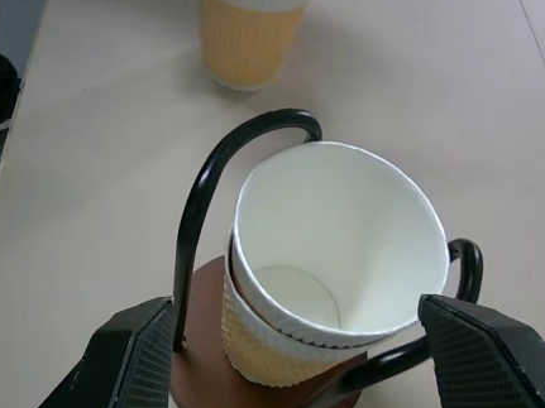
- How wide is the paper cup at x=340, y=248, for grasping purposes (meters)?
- It measures about 0.071m.
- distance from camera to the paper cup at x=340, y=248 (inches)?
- Maybe 8.5in.
